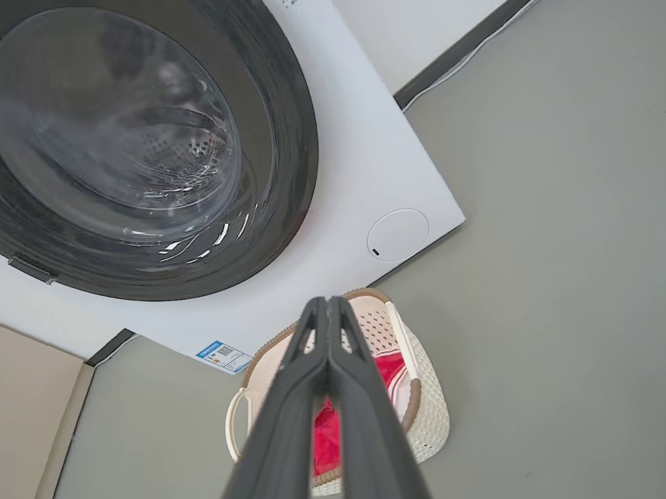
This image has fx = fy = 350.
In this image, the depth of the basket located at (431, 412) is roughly 16.4 inches.
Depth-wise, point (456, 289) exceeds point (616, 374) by 8.2 inches.
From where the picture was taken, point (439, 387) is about 18.4 inches away.
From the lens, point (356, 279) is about 27.7 inches away.
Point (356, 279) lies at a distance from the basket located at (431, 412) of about 12.9 inches.
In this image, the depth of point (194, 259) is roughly 22.8 inches.
